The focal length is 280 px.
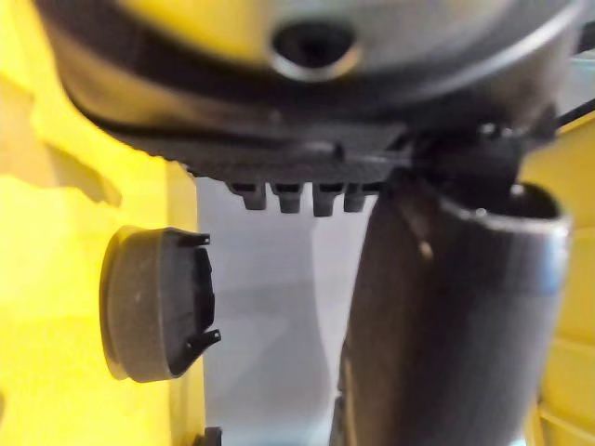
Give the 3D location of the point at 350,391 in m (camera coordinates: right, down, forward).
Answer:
(0.011, 0.041, 0.075)

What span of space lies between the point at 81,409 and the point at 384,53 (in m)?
0.257

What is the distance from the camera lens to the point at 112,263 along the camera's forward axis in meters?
0.239

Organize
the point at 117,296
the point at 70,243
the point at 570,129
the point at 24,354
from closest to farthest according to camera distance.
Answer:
1. the point at 24,354
2. the point at 70,243
3. the point at 117,296
4. the point at 570,129

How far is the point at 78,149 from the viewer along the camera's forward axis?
0.643 ft

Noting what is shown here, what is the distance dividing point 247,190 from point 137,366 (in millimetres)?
215

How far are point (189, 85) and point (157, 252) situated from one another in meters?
0.237

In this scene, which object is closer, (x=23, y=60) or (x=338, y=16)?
(x=338, y=16)

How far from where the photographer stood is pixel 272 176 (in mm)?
68

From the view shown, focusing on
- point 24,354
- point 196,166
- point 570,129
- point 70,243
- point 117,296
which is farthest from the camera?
point 570,129

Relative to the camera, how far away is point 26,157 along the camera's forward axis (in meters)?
0.147

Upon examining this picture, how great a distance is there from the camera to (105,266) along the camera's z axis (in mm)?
228

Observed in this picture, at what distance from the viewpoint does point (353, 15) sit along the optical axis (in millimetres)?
37

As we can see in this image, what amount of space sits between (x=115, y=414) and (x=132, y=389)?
33mm

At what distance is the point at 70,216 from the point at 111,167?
0.076m

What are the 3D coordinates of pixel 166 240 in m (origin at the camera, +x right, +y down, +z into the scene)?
(-0.140, 0.001, 0.272)

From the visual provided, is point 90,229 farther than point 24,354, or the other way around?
point 90,229

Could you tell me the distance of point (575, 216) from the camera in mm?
509

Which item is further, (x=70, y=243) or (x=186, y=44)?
(x=70, y=243)

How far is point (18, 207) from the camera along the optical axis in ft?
0.461

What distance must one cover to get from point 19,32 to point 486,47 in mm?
226

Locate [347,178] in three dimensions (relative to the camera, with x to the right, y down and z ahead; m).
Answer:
(0.009, -0.015, 0.068)

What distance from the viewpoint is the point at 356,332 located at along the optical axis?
72 millimetres
